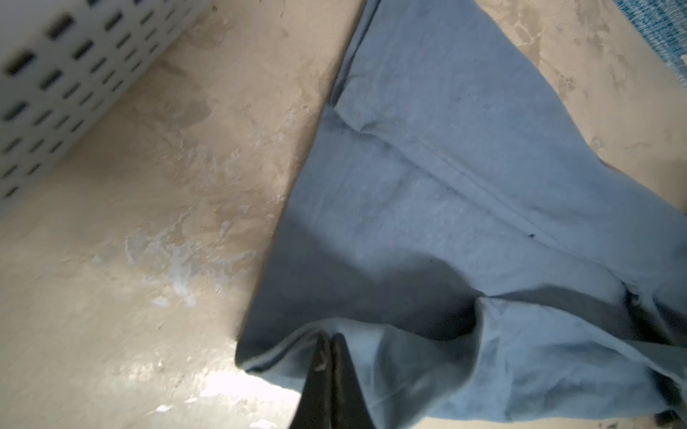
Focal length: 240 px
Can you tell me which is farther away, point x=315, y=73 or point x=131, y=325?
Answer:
I think point x=315, y=73.
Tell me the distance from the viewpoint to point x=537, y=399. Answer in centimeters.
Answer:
Close to 20.3 cm.
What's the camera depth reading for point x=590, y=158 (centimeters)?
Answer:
Estimated at 21.8 cm.
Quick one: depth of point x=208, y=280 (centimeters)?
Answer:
The depth is 13.3 cm.
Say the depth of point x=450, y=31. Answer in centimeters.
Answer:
That's 17.6 cm.
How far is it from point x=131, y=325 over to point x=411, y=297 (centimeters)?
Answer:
16.4 cm
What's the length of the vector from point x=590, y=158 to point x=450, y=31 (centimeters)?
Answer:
Around 17.4 cm, point to point.
